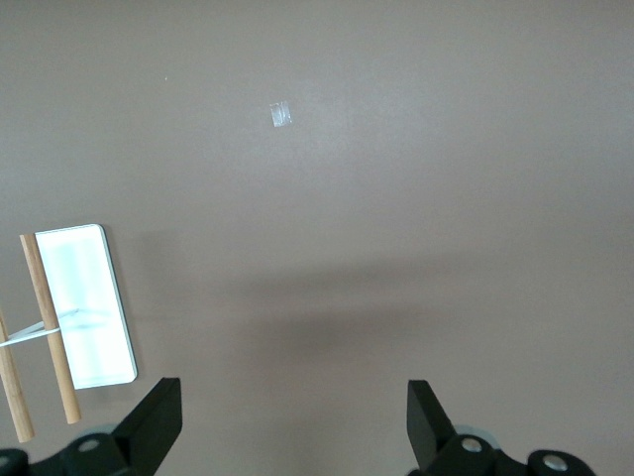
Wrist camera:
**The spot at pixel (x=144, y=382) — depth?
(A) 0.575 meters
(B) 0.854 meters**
(A) 0.575 meters

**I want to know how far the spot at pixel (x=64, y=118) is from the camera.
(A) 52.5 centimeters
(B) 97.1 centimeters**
(A) 52.5 centimeters

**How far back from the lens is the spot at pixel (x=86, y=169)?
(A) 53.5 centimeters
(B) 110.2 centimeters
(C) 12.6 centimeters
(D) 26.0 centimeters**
(A) 53.5 centimeters

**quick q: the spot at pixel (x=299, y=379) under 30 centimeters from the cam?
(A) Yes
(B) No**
(B) No

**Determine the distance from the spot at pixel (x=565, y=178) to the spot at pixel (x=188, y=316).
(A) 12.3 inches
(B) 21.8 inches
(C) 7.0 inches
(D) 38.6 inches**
(B) 21.8 inches

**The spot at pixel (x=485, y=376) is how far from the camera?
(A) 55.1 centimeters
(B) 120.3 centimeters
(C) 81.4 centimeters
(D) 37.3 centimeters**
(A) 55.1 centimeters

